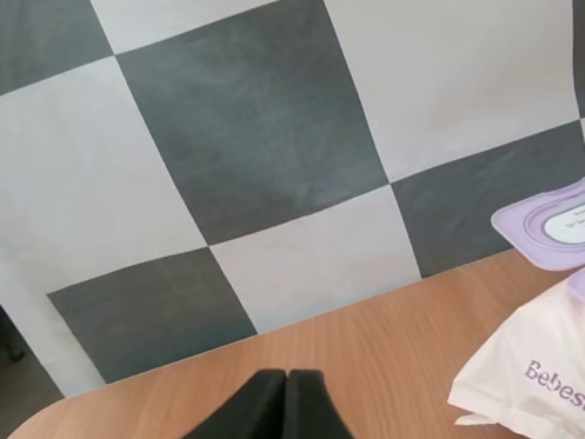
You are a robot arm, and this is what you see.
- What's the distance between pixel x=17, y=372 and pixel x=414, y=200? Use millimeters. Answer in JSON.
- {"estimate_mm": 2334}
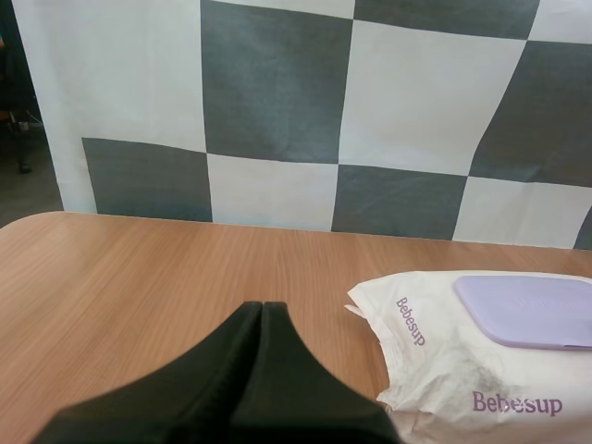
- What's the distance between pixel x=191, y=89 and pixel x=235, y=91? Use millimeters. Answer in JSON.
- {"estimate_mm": 47}
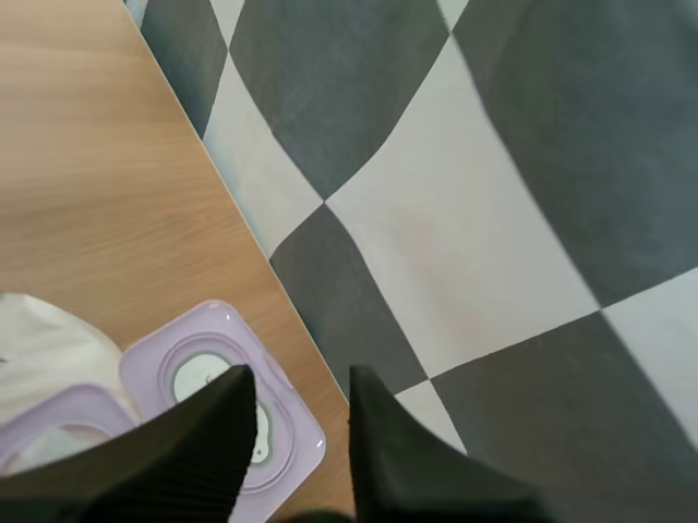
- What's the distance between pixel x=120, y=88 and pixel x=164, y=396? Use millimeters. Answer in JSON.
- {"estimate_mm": 310}
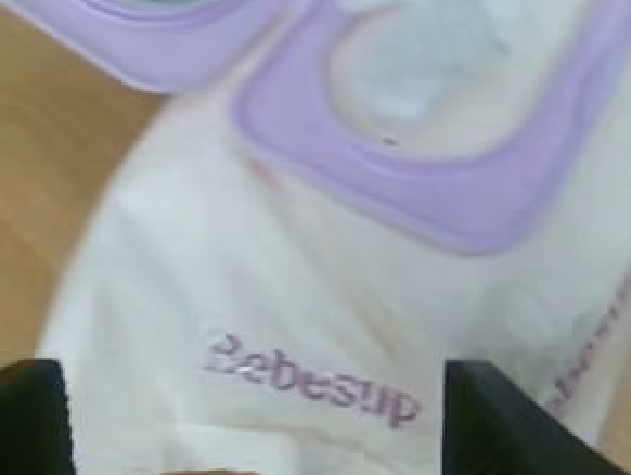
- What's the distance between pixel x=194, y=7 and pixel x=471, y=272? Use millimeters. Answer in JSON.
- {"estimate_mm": 85}
